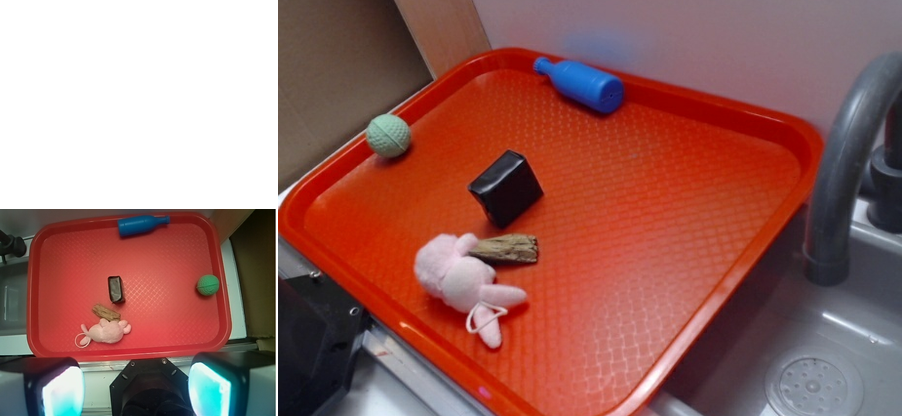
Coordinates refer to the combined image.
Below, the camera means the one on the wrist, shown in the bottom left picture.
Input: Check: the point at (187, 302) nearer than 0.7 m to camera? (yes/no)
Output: Yes
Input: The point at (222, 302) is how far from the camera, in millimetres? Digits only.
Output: 284
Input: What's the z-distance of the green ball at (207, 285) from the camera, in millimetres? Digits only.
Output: 271
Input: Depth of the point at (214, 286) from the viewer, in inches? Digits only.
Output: 10.6
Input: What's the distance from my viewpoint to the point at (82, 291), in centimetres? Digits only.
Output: 30.3
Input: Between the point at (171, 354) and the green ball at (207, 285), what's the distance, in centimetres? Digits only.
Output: 15.1
